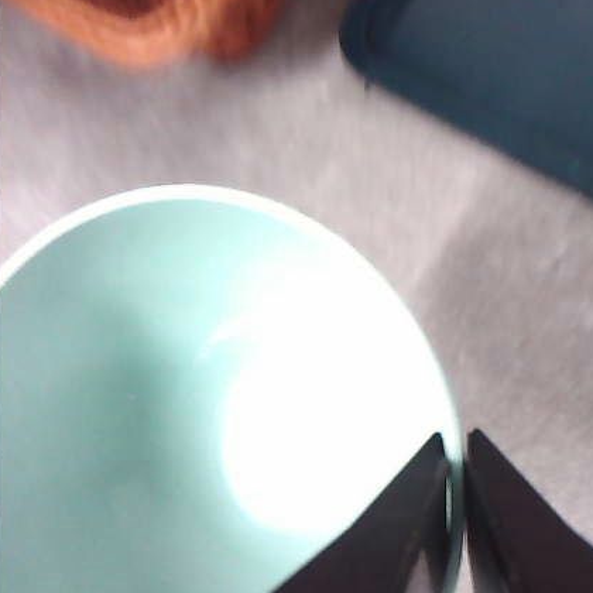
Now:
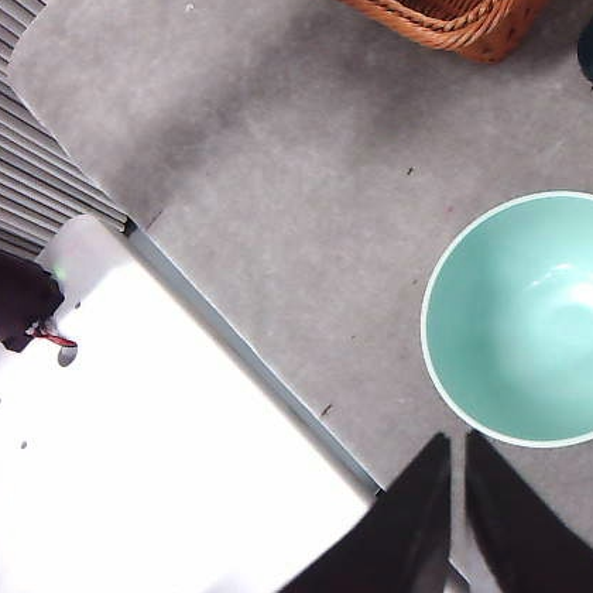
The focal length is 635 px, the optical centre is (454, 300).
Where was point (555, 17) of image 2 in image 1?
out of view
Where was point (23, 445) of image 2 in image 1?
out of view
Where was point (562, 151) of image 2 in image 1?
[337, 179]
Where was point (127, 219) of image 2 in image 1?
out of view
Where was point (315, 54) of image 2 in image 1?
[9, 49]
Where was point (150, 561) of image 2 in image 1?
out of view
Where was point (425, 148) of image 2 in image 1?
[163, 180]
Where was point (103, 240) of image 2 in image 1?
out of view
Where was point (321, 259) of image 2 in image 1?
hidden
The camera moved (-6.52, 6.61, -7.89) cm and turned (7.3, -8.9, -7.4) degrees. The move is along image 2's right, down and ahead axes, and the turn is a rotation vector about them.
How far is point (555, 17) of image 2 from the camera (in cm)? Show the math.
Match in image 1: out of view, so can't triangulate
Depth by eye ≈ 40.3 cm
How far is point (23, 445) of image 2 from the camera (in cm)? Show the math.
Match in image 1: out of view, so can't triangulate
Depth by eye ≈ 45.1 cm
